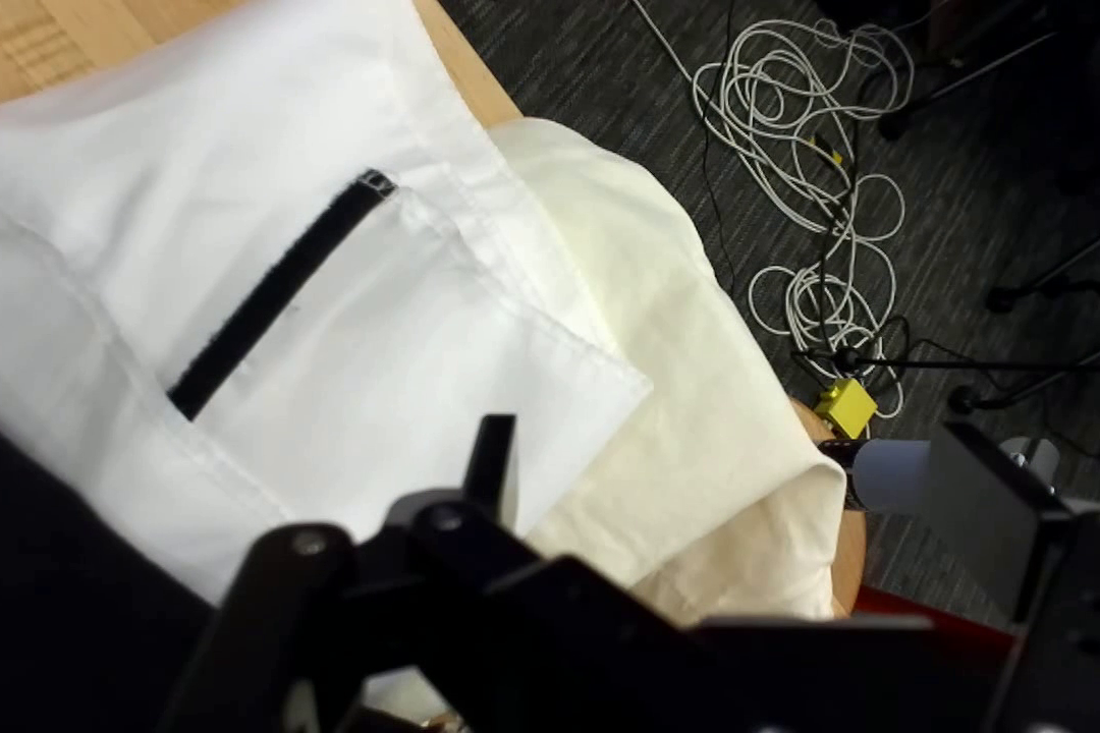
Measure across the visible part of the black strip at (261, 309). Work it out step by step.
True size ≈ 9.2 cm
Edges: (177, 406), (380, 174)
Apparent size = √((380 − 177)² + (406 − 174)²) = 308 px
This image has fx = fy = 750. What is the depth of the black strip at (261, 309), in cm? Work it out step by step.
Depth = focal length × true size / apparent size = 750 × 9.2 / 308 = 22.4 cm
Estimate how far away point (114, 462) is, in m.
0.213
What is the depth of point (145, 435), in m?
0.214
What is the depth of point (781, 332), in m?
1.586
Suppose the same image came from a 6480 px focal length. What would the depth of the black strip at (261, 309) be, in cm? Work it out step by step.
Depth = focal length × true size / apparent size = 6480 × 9.2 / 308 = 193.6 cm
